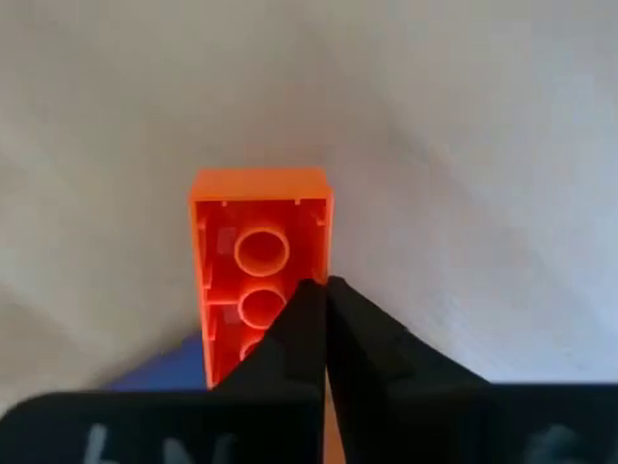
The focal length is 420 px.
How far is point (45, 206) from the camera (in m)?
0.131
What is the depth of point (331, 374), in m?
0.090
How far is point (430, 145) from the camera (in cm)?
11.7
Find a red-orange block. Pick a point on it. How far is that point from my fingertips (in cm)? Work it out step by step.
Where the fingertips would meet: pixel (323, 299), depth ≈ 10.9 cm
Red-orange block: pixel (260, 208), depth ≈ 10.0 cm
Ahead = object depth − fingertip depth = 10.0 − 10.9 = -0.9 cm
Right of the fingertips ≈ -1.6 cm
Down from the fingertips ≈ -2.3 cm
Distance = √(ahead² + right² + down²) = √((-0.9)² + (-1.6)² + (-2.3)²) = 2.9 cm
